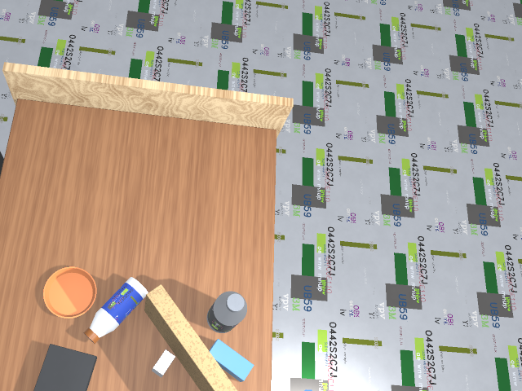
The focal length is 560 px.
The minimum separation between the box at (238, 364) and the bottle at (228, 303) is 16 mm.
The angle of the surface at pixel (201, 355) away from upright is 90 deg.
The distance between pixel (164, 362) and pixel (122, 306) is 128 mm.
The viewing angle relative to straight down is 25 deg.
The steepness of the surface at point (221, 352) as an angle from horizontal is 0 deg.
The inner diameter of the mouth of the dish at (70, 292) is 94 mm.
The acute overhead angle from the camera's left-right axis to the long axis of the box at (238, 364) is 33 deg.
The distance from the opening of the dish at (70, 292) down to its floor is 14 mm.
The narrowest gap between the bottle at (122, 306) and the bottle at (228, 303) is 121 mm.
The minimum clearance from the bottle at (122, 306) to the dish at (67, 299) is 17 mm.
